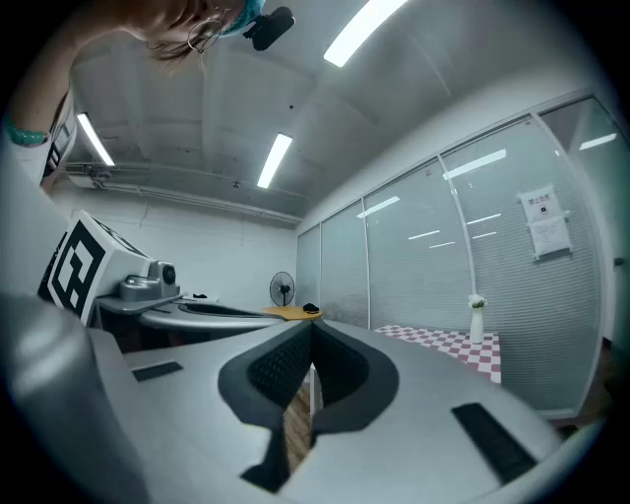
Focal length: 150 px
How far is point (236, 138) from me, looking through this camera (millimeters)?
2185 mm
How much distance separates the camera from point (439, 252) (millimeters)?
1094 mm
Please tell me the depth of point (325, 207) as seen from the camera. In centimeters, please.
281.5 cm
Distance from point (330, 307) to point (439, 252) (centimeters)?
174.3 cm
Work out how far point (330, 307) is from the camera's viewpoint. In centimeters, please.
230.1 cm
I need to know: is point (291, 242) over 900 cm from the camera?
No
